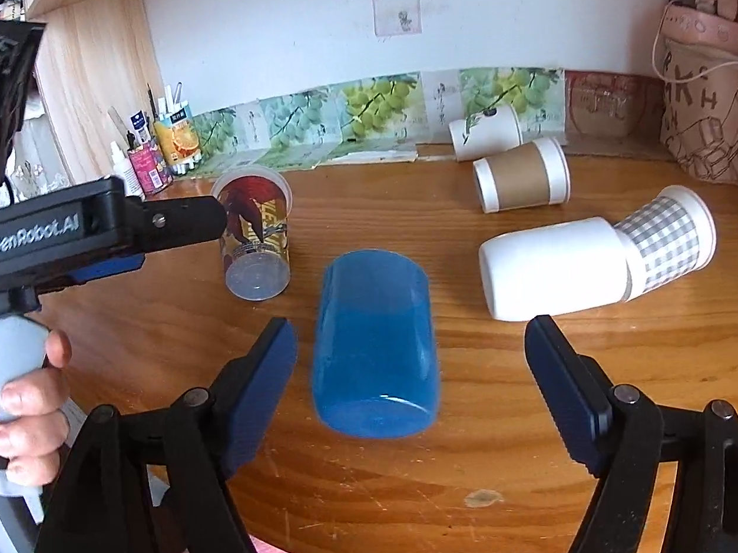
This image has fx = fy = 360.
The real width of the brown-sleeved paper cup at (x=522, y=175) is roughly 59mm.
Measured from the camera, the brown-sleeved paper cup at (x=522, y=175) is 320mm away.
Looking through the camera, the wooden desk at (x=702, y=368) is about 167mm away.
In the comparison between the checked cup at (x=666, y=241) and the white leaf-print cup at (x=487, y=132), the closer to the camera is the checked cup.
